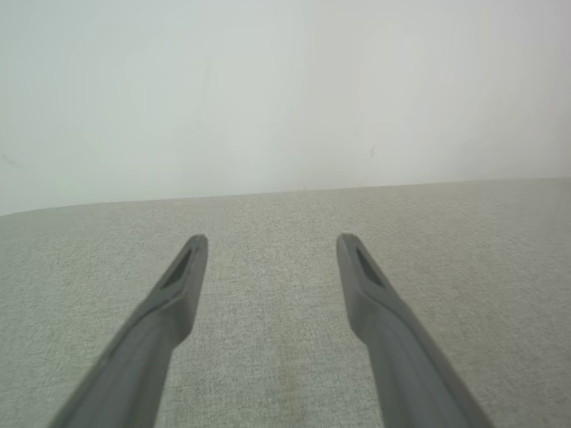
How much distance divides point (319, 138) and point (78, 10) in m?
0.383

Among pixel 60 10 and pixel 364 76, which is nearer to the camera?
pixel 60 10

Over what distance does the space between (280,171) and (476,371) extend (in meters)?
0.433

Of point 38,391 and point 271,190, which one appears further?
point 271,190

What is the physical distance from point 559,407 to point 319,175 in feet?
1.504

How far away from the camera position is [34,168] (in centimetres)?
48.4

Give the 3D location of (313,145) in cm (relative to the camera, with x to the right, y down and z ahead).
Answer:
(4.7, -11.6, 55.6)

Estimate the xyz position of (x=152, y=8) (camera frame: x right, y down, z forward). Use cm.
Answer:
(-17.6, -27.4, 43.1)

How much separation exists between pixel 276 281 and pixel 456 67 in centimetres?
50.3

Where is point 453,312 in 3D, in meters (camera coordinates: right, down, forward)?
(0.115, 0.067, 0.220)

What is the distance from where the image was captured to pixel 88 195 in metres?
0.517

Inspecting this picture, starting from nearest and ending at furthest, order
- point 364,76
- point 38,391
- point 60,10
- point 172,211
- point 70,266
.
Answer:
point 38,391, point 70,266, point 172,211, point 60,10, point 364,76

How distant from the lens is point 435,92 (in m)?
0.555

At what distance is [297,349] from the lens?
192 millimetres

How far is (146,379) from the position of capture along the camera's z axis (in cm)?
6.3

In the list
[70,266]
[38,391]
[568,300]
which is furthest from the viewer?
[70,266]

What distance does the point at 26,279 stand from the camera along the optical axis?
24.6cm

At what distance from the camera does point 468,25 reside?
517mm

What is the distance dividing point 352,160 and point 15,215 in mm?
501

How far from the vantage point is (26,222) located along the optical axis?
340 millimetres

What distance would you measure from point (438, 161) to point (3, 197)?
2.468 feet

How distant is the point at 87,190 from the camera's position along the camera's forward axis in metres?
0.515

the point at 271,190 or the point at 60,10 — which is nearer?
the point at 60,10
